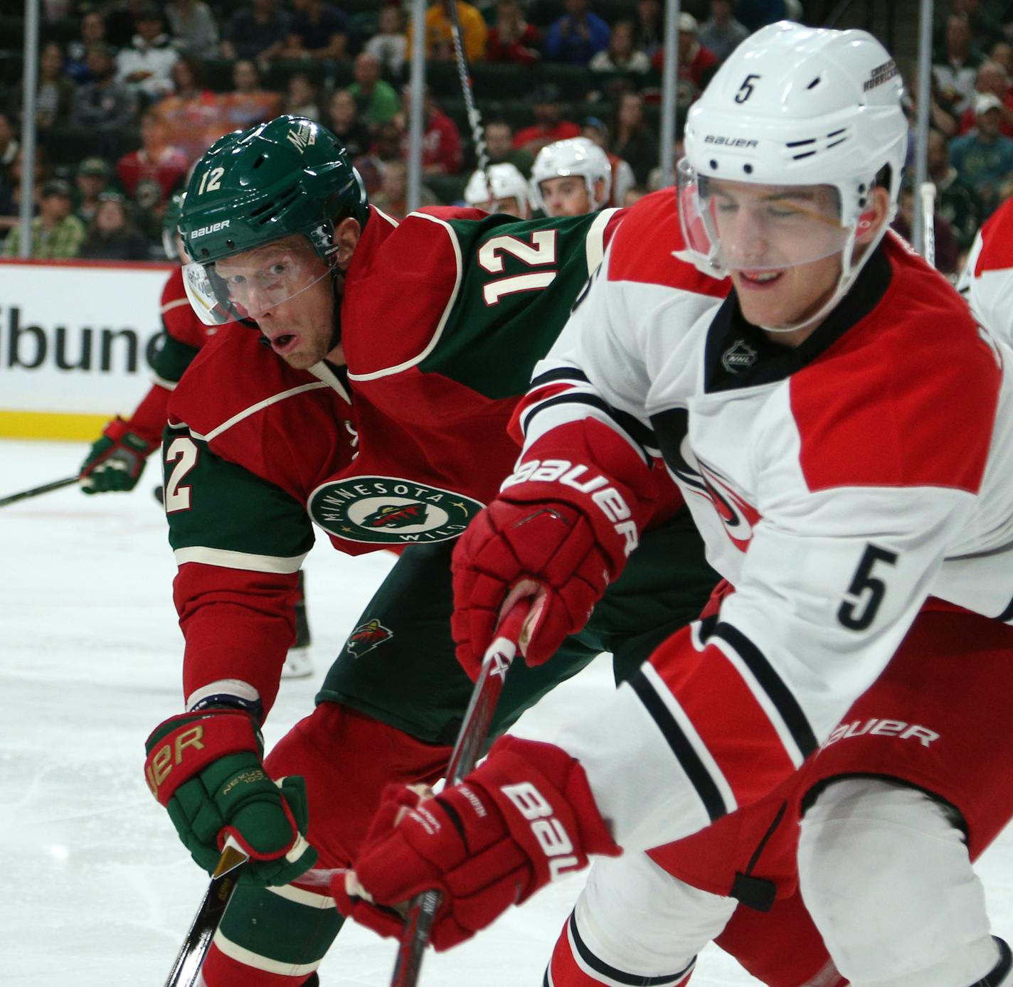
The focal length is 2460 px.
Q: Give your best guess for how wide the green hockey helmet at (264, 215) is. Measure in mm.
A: 193mm.
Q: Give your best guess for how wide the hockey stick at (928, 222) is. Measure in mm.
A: 26mm.
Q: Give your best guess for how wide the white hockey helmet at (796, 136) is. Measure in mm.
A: 215mm.
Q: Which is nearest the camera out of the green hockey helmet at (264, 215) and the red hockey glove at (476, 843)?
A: The red hockey glove.
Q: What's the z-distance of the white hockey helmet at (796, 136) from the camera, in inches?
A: 93.4in.
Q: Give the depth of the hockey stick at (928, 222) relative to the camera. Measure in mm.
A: 4704mm.
